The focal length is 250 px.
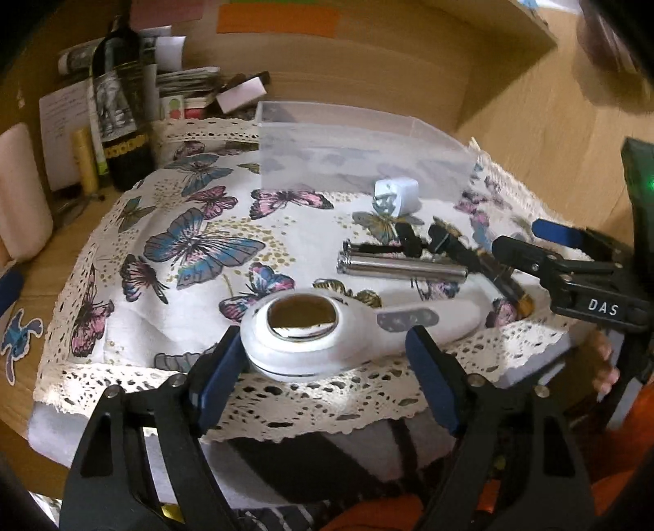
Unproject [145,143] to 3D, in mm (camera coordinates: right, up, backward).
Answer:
(-225, 149, -223)

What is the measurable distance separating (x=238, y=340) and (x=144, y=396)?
0.048 meters

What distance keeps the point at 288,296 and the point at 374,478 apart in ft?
0.303

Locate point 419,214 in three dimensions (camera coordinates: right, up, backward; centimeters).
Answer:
(9.8, 5.3, -25.4)

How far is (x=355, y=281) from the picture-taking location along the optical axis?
17.0 cm

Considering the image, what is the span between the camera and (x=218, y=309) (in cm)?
13.4

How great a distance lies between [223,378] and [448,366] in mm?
81

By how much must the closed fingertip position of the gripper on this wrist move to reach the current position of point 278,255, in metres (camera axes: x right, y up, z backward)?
(-0.035, 0.041, -0.046)

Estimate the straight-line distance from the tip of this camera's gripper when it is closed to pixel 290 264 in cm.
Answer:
6.0

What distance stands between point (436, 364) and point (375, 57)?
1.627ft

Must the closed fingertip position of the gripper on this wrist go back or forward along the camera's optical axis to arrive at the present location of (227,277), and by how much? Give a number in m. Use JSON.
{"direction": "forward", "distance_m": 0.022}

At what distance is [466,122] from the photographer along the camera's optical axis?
1.408 ft

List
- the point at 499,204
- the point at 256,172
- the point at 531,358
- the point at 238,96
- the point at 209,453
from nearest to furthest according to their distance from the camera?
the point at 209,453 < the point at 531,358 < the point at 256,172 < the point at 238,96 < the point at 499,204

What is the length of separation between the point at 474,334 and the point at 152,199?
310 mm

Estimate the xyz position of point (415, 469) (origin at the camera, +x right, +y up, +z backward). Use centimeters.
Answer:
(4.0, -9.4, -8.1)

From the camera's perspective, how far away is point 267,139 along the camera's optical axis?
19.8 centimetres

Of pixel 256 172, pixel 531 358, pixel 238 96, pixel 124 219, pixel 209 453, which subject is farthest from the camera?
pixel 238 96

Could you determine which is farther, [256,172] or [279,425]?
[256,172]

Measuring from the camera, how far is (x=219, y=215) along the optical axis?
20.1 cm

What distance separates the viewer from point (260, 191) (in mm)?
234

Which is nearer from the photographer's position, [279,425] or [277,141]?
[279,425]

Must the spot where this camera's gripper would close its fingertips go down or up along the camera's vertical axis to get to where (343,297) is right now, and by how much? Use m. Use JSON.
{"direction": "up", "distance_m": 0.019}

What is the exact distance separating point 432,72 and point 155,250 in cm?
55.8

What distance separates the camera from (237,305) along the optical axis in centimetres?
13.9

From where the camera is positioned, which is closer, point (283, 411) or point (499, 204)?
point (283, 411)

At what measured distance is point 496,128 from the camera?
35.7 cm

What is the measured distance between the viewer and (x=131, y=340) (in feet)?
0.328
